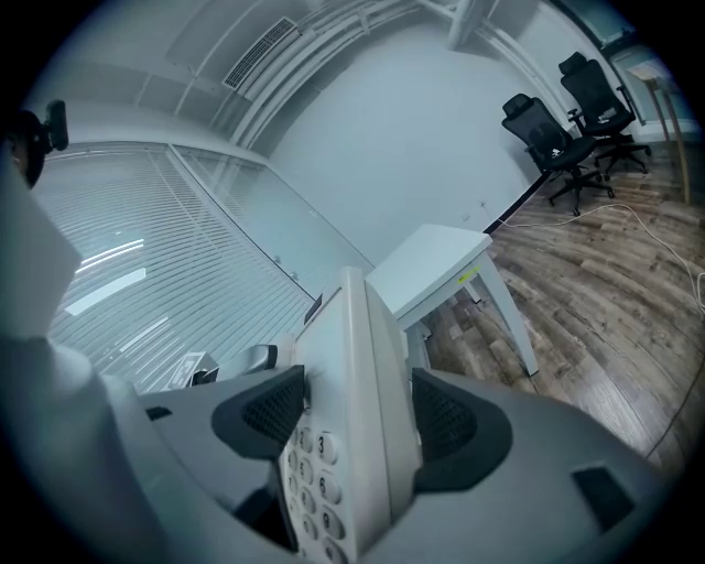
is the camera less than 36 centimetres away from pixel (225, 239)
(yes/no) No
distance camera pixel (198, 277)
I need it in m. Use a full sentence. Pixel (198, 277) lies at roughly 0.405 metres from the camera.
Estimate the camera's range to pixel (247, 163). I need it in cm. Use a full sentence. The depth of pixel (247, 163) is 124.0 centimetres.
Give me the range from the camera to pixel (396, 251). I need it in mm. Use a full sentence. From the lens, pixel (396, 251) is about 1138 millimetres away.
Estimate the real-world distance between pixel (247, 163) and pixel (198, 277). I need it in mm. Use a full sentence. As the crow flies, pixel (247, 163) to pixel (198, 277) is 1499 millimetres.
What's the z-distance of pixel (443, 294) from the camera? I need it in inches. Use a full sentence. Looking through the camera, pixel (443, 294) is about 17.0 inches away.
